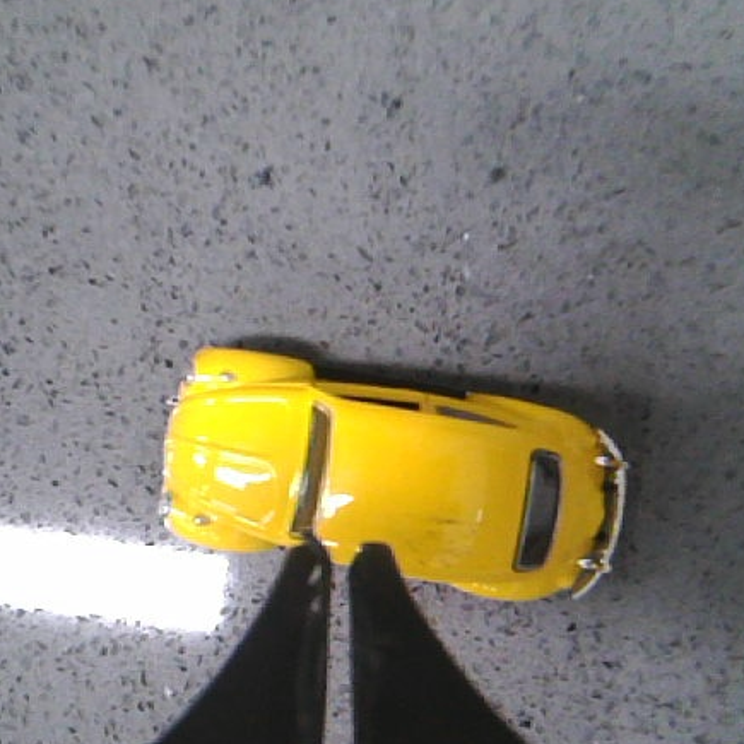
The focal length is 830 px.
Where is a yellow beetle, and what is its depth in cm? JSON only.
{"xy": [491, 493], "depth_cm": 17.8}
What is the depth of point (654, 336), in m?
0.21
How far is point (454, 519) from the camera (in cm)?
17.7
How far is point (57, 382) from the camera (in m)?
0.22
